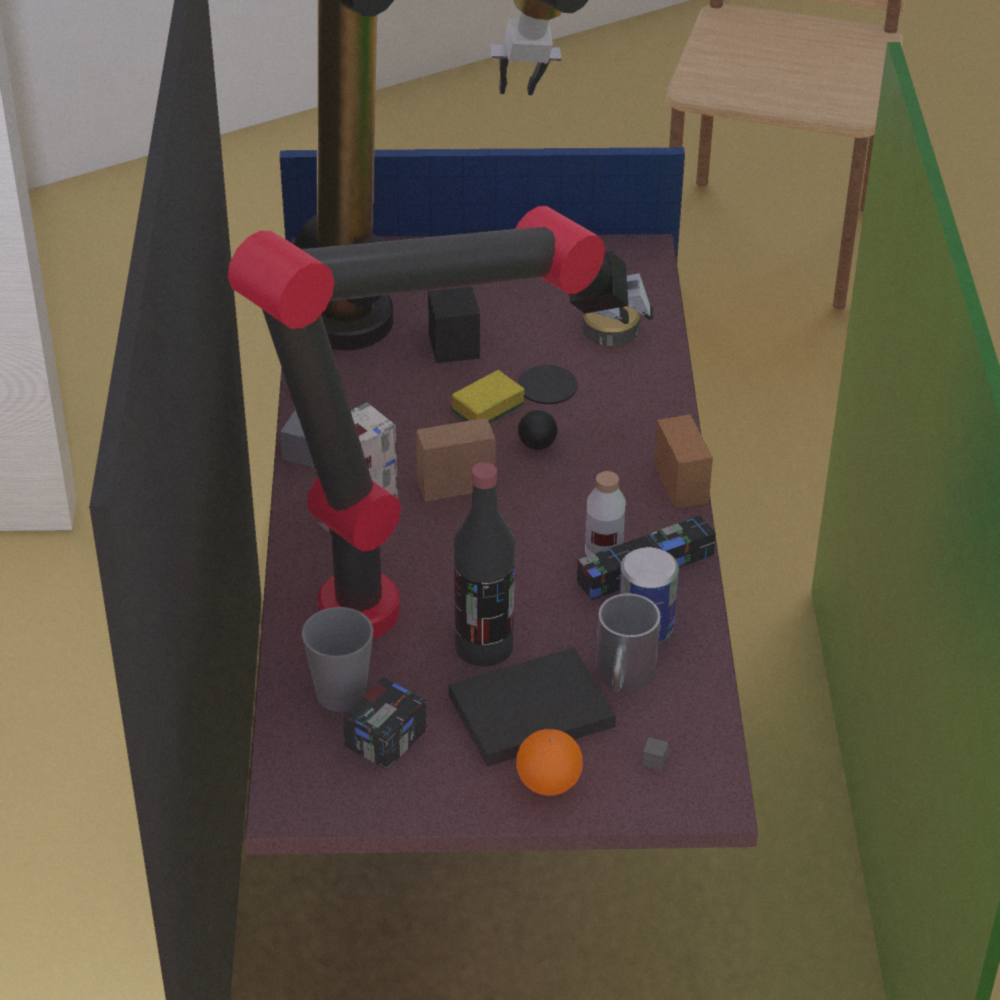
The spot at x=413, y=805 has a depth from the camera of 2.70 meters.
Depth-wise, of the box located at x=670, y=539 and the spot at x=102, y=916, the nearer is the box located at x=670, y=539.
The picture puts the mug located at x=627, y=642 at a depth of 2.79 meters.
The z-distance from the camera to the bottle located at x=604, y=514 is 2.96 meters.
